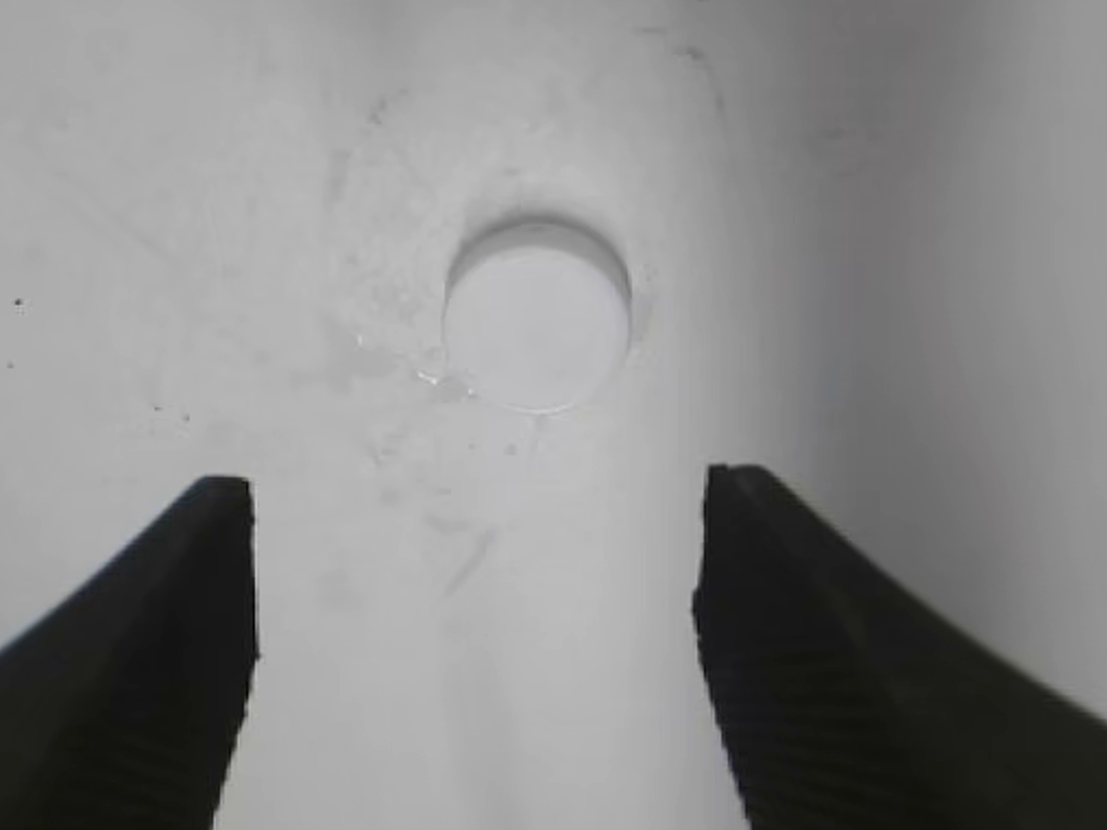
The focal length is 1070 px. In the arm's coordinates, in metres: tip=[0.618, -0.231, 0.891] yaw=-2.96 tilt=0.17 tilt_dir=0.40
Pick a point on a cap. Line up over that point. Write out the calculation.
Cap: at (537, 316)
Where the gripper would land: (555, 223)
Error right in the picture ≈ -0.003 m
Error up in the picture ≈ -0.020 m
Picture right, in the arm's axes = (cos(yaw), sin(yaw)) = (cos(-2.96), sin(-2.96)) = (-0.984, -0.181)
Picture up, in the arm's axes = (-sin(yaw), cos(yaw)) = (0.181, -0.984)
Move = error right * picture right + error up * picture up = -0.003 * (-0.984, -0.181) + (-0.020) * (0.181, -0.984) = (-0.001, 0.020) m
New position = tip + move = (0.618, -0.231) + (-0.001, 0.020) = (0.617, -0.211) m
Length of the move = sqrt((-0.001)^2 + 0.020^2) = 0.02002 m
Lined up already (within 0.02 m)? 0.02002 >= 0.02, so no
